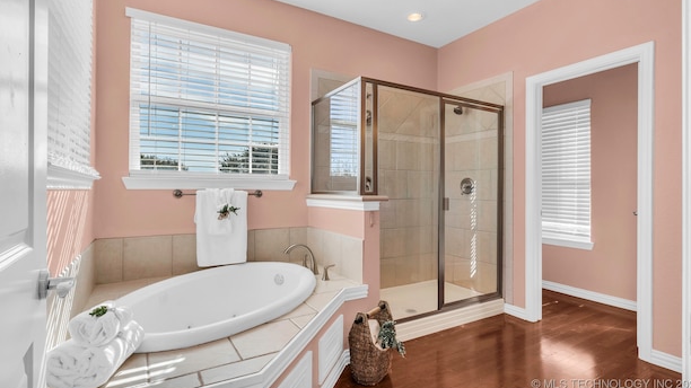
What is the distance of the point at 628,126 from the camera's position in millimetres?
3428

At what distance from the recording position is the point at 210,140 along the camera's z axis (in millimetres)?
2685

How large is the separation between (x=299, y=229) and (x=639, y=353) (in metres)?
2.57

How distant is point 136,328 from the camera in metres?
1.33

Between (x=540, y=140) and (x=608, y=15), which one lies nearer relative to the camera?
(x=608, y=15)

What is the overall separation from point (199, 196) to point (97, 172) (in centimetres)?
64

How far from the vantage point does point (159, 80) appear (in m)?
2.51

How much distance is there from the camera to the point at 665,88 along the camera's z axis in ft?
7.45

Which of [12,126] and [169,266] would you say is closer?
[12,126]

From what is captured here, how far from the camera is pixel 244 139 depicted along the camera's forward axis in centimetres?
282

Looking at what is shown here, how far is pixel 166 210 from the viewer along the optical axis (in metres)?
2.56

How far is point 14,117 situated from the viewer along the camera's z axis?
57cm

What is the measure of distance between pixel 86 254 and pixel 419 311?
2328 mm

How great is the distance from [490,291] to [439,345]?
999 millimetres

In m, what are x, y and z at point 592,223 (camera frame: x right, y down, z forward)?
(2.56, 0.31, 3.71)

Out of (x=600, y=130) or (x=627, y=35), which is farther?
(x=600, y=130)

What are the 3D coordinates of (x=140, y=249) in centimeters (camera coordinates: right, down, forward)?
(-142, 39, 246)

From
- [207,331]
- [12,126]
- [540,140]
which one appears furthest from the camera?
[540,140]

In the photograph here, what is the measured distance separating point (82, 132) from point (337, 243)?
1.70 metres

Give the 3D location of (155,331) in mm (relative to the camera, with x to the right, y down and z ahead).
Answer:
(-1050, 757, 1957)

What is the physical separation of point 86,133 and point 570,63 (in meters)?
3.40

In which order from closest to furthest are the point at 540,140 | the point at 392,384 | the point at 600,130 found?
the point at 392,384
the point at 540,140
the point at 600,130

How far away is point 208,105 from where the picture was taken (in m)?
2.67
